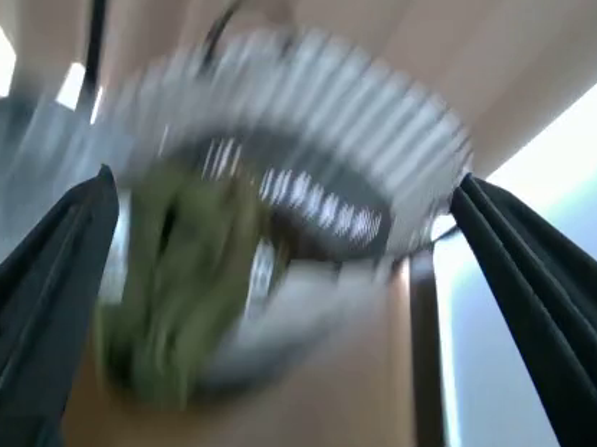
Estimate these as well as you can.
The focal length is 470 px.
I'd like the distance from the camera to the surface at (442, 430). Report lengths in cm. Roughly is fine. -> Maybe 86 cm.
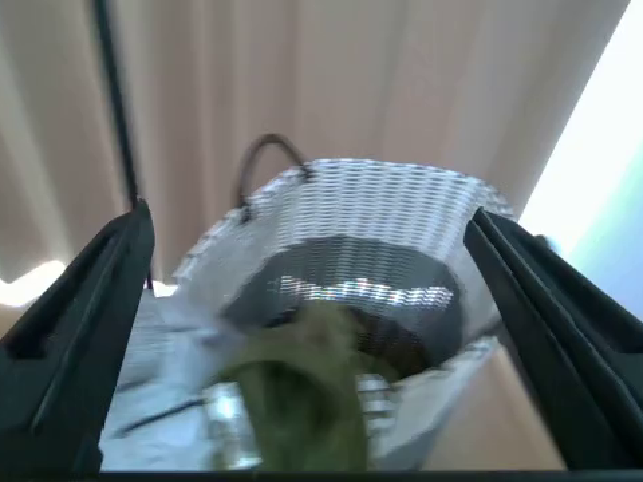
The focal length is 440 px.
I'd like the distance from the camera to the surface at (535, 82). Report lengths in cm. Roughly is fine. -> Maybe 80 cm.
